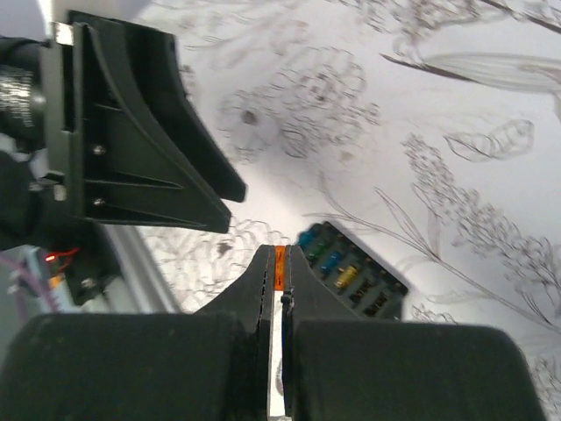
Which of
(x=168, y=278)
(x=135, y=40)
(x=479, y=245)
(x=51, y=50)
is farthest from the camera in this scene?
(x=168, y=278)

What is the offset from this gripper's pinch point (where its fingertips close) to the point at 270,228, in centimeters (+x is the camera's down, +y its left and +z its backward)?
(-0.2, 0.7, -19.5)

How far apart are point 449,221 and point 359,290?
0.318 feet

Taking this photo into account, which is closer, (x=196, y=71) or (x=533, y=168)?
(x=533, y=168)

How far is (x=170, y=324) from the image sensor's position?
0.03 meters

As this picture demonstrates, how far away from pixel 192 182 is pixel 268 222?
6.28 inches

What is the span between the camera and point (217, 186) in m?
0.25

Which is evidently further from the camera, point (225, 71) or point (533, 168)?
point (225, 71)

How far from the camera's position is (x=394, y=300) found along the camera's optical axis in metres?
0.26

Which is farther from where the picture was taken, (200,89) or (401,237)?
(200,89)

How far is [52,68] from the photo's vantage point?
0.17m

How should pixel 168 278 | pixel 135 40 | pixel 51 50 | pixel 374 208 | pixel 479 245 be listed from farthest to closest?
pixel 168 278
pixel 374 208
pixel 479 245
pixel 135 40
pixel 51 50

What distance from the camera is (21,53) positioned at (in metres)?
0.19

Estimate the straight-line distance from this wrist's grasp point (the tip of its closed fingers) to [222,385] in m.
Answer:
0.11

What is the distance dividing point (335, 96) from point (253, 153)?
10.7cm

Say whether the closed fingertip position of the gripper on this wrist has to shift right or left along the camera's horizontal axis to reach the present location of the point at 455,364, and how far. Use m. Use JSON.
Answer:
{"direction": "right", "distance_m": 0.022}

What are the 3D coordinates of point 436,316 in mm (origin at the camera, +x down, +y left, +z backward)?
(81, -119, -266)

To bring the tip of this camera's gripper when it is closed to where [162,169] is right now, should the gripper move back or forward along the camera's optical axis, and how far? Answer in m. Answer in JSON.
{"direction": "forward", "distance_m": 0.043}

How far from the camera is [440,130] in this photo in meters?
0.31

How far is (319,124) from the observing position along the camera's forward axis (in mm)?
362

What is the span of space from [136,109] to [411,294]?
0.24 metres

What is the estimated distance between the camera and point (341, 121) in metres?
0.35

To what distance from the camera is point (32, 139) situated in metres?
0.20

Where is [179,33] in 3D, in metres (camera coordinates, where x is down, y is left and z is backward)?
(-0.263, 0.153, -0.503)

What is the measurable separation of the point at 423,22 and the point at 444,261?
9.82 inches

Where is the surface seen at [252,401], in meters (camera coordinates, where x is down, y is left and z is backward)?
(0.035, 0.006, -0.064)

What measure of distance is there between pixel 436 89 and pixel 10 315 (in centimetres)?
57.7
